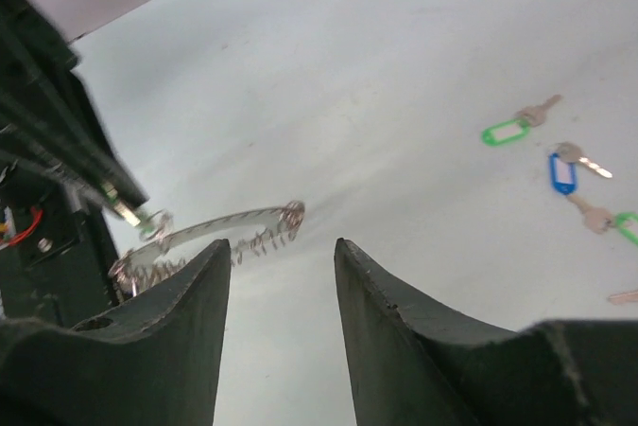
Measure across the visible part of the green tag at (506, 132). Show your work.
Actual size ~ 5.3 cm
Edge pixels: (482, 140), (529, 125)
Apparent size = sqrt((529 - 482)**2 + (140 - 125)**2) = 49 px
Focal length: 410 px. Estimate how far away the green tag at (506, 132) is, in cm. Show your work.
Depth = focal length * actual size / apparent size = 410 * 5.3 / 49 = 44.3 cm
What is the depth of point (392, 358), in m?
0.07
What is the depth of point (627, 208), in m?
0.39
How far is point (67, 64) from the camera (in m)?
0.20
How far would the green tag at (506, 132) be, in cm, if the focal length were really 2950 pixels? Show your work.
Depth = focal length * actual size / apparent size = 2950 * 5.3 / 49 = 319.1 cm
